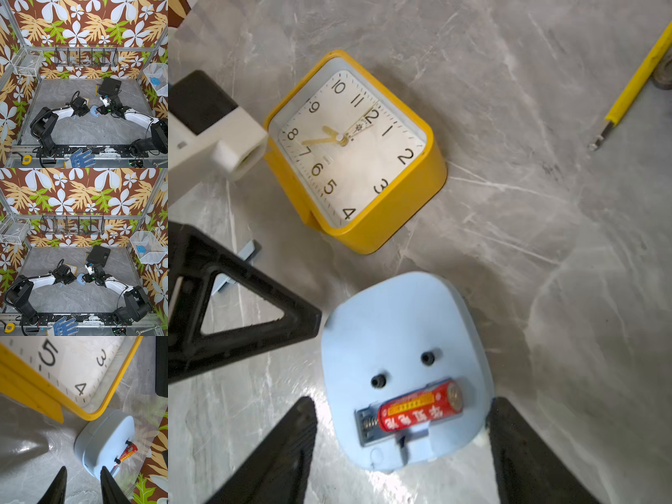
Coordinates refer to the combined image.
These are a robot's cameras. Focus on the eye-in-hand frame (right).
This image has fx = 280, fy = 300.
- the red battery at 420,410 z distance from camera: 0.134 metres
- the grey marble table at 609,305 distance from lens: 0.162 metres
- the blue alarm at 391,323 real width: 0.092 metres
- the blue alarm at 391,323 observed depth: 0.161 metres
